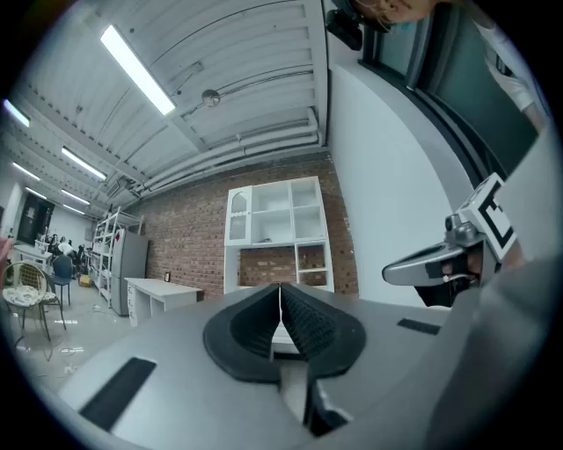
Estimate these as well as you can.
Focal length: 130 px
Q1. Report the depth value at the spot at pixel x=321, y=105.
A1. The depth is 125.3 centimetres.

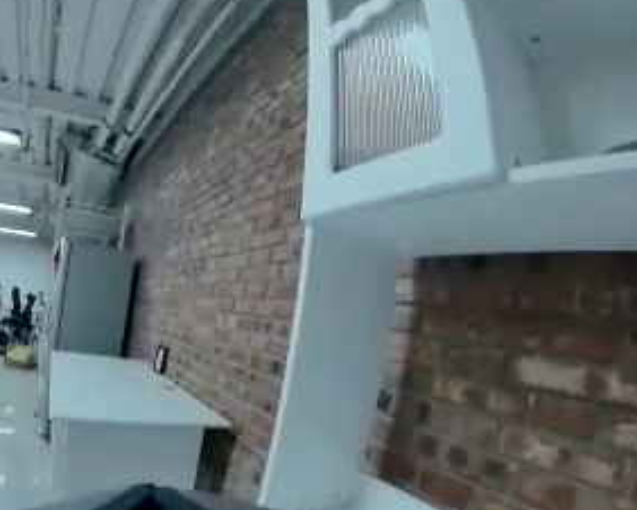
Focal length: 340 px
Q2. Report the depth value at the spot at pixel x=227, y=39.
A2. The depth is 180.5 centimetres.

